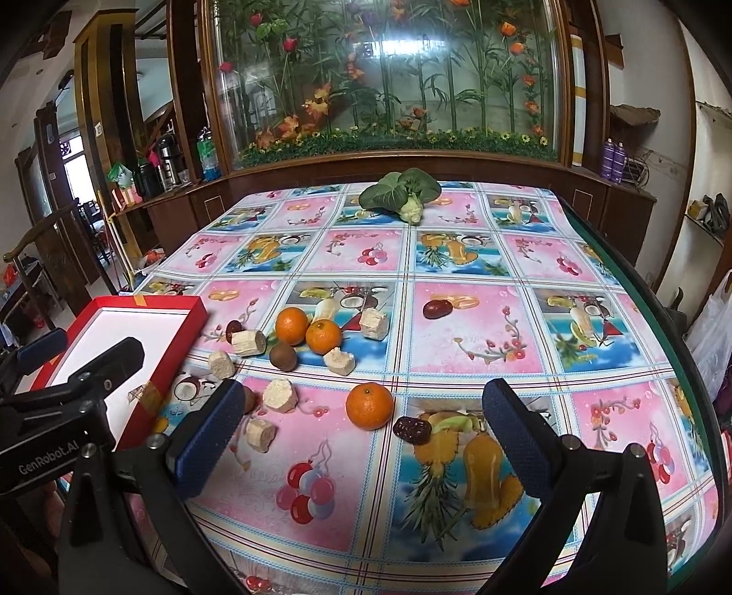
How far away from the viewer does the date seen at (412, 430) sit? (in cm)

17.2cm.

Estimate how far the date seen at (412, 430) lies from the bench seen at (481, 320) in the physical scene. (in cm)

14.3cm.

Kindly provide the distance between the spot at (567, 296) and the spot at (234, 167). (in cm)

160.9cm.

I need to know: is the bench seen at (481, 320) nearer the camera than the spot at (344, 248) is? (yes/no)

Yes.

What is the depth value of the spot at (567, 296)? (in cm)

27.7cm.

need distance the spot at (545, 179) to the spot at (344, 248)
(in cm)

124.0cm.

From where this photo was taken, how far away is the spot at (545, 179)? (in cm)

106.6cm.

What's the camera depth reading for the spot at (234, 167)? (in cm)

132.8cm.

